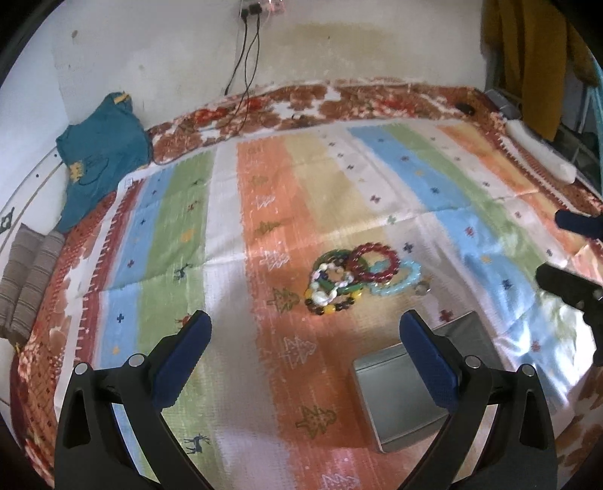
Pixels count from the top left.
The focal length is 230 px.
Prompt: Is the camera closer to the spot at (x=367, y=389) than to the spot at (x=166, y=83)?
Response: yes

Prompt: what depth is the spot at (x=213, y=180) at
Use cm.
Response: approximately 46.5 centimetres

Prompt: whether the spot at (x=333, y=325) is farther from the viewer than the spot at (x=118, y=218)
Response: no

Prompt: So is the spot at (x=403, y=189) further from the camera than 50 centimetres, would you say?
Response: no

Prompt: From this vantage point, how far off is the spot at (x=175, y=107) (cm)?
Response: approximately 71.1 centimetres

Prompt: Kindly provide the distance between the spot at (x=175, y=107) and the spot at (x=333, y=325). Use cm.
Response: approximately 98.8 centimetres

